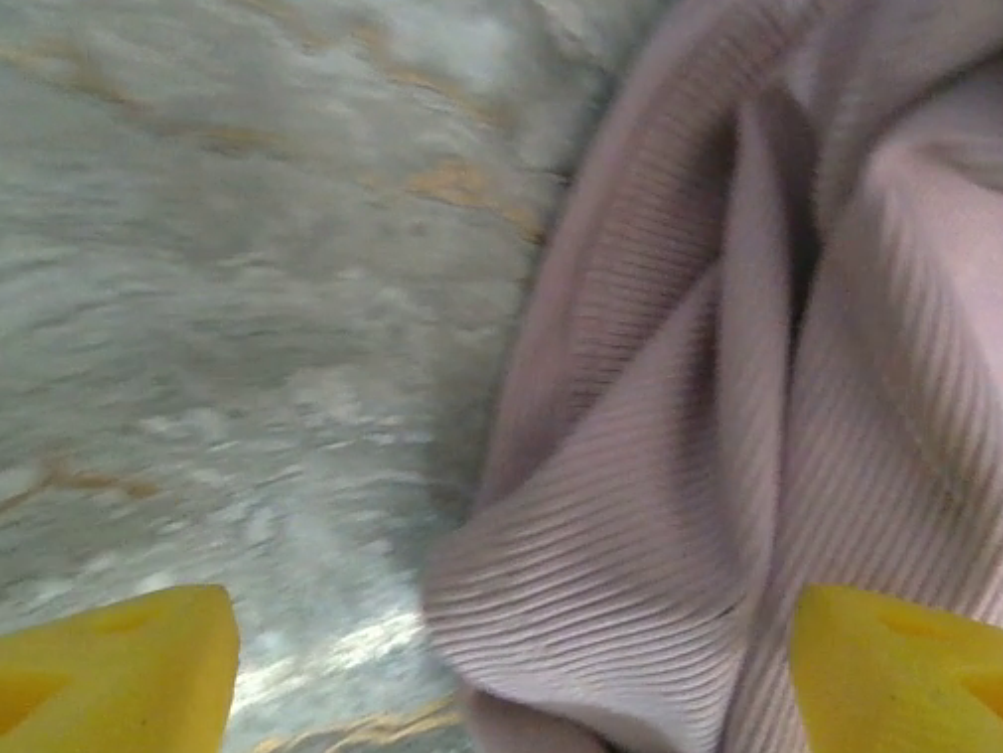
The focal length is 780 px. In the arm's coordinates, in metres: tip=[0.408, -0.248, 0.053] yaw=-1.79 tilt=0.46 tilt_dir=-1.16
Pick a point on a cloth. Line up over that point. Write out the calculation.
Cloth: pixel (791, 378)
Spot straight below the gripper: (479, 584)
Offset right in the picture ~ 0.039 m
Offset up in the picture ~ 0.027 m
Picture right, in the arm's axes = (cos(yaw), sin(yaw)) = (cos(-1.79), sin(-1.79)) = (-0.217, -0.976)
Picture up, in the arm's axes = (-sin(yaw), cos(yaw)) = (0.976, -0.217)
Move = offset right * picture right + offset up * picture up = 0.039 * (-0.217, -0.976) + 0.027 * (0.976, -0.217) = (0.018, -0.044) m
New position = tip + move = (0.408, -0.248) + (0.018, -0.044) = (0.426, -0.292) m
Length of the move = sqrt(0.018**2 + (-0.044)**2) = 0.048 m
Lined up before moving (within 0.02 m)? 0.048 >= 0.02, so no
